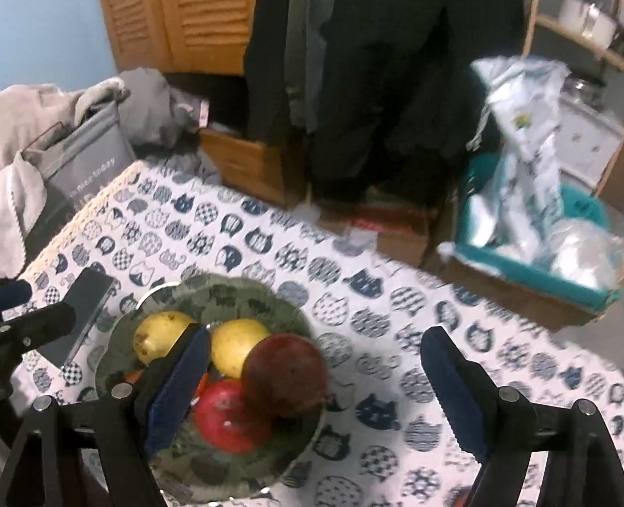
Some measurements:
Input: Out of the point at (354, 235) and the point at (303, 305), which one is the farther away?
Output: the point at (354, 235)
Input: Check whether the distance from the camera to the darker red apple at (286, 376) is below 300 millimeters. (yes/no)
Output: yes
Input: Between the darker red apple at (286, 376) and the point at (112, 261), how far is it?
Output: about 350 millimeters
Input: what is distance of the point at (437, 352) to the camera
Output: about 99 millimeters
